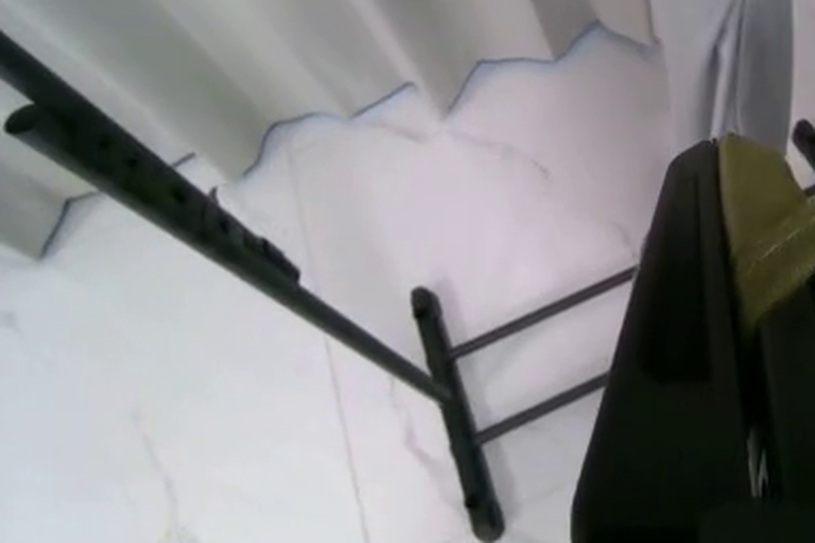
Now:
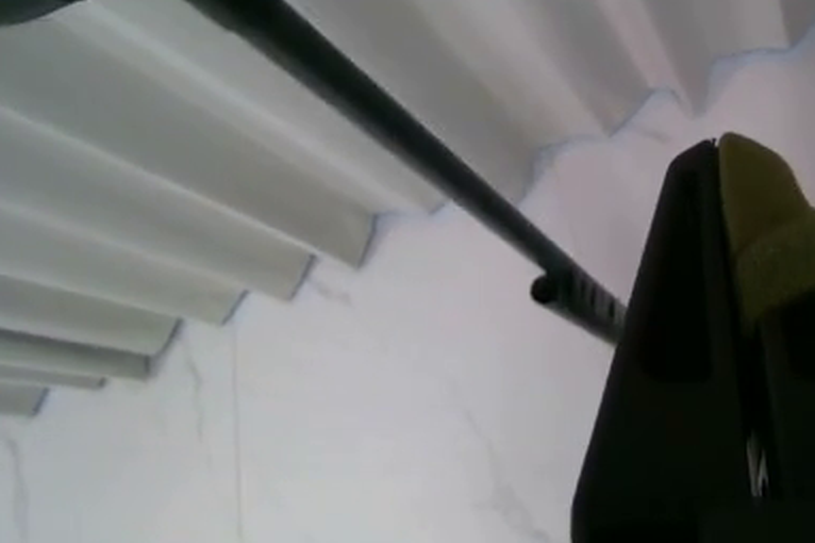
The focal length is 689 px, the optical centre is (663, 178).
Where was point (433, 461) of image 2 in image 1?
[94, 502]
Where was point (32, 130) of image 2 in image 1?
out of view
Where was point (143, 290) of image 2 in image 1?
out of view
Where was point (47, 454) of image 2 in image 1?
out of view
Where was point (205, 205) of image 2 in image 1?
out of view
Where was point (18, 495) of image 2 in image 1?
out of view
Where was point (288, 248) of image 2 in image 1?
out of view
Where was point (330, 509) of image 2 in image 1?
out of view
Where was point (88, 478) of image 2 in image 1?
out of view
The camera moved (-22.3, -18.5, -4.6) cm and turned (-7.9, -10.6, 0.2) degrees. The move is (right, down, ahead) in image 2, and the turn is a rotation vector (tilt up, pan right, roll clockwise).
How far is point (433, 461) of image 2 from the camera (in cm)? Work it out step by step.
Match in image 1: (94, 502)
Lens distortion: too large to triangulate
Estimated depth: about 125.4 cm
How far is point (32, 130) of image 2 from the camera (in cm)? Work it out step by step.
Match in image 1: out of view, so can't triangulate
Estimated depth: about 92.9 cm
